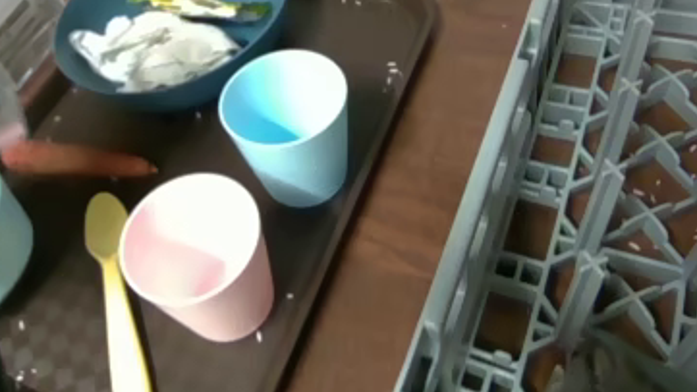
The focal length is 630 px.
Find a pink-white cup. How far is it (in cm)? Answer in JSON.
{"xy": [192, 255], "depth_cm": 36.9}
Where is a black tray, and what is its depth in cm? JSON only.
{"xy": [363, 18], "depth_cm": 51.9}
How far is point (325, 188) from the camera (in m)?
0.40
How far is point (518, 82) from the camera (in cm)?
32.3
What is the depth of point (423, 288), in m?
0.37
